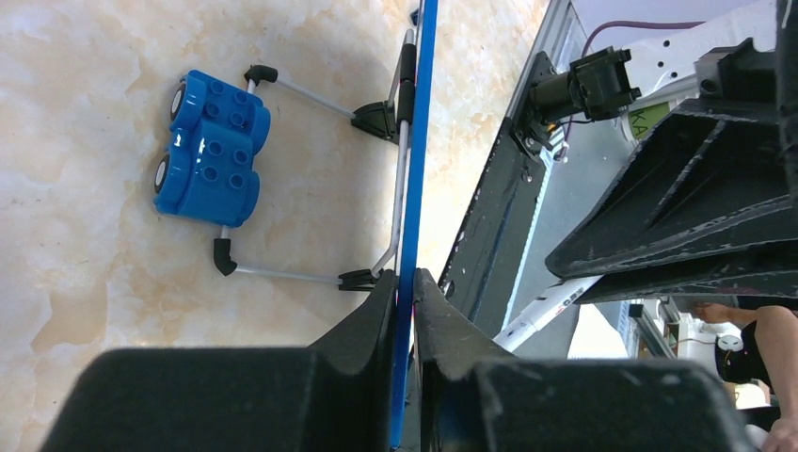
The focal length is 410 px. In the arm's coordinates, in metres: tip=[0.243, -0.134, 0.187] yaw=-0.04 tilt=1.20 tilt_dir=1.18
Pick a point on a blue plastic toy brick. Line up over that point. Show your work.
Blue plastic toy brick: at (206, 178)
Spot straight below the gripper: (233, 290)
Error right in the picture ≈ -0.037 m
Error up in the picture ≈ 0.063 m
Picture right, in the arm's axes = (cos(yaw), sin(yaw)) = (cos(-0.04), sin(-0.04)) = (0.999, -0.040)
Picture up, in the arm's axes = (-sin(yaw), cos(yaw)) = (0.040, 0.999)
Move = error right · picture right + error up · picture up = -0.037 · (0.999, -0.040) + 0.063 · (0.040, 0.999) = (-0.034, 0.064) m
New position = tip + move = (0.243, -0.134) + (-0.034, 0.064) = (0.209, -0.070) m
Distance to move = √((-0.034)² + 0.064²) = 0.072 m
Lined up to begin with (within 0.02 m)? 0.072 ≥ 0.02, so no
